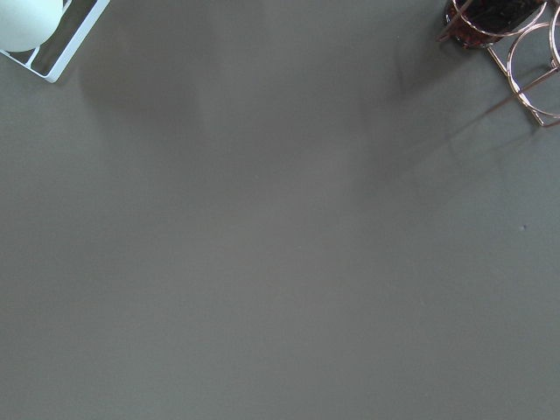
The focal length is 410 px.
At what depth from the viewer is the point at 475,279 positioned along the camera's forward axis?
1.301 ft

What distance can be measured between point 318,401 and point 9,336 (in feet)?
0.989

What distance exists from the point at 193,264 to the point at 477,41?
35.3 cm

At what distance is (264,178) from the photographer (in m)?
0.402

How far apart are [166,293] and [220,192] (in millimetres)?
111

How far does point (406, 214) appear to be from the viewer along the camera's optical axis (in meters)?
0.401

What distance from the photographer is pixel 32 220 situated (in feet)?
1.299

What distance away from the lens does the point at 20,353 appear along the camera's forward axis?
1.268ft

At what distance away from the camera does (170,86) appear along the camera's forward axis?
40.7cm

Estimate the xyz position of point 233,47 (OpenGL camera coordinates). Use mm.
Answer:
(-48, 166, -411)

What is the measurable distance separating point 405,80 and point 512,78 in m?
0.109

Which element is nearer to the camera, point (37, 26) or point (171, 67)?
point (37, 26)

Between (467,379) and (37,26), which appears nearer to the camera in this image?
(37,26)

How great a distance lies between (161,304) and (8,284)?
149mm

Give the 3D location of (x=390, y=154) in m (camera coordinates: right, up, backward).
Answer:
(0.110, 0.058, -0.405)

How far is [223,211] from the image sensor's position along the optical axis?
0.399 meters

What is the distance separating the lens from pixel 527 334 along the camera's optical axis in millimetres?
393

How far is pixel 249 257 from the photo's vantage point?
0.396m

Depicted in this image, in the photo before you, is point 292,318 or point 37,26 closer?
point 37,26

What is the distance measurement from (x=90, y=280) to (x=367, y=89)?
331mm

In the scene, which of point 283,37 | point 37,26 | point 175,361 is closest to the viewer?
point 37,26

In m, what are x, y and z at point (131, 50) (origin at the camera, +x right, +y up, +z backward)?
(-0.150, 0.163, -0.409)

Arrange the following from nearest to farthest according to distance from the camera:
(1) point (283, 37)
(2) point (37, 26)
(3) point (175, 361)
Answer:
1. (2) point (37, 26)
2. (3) point (175, 361)
3. (1) point (283, 37)
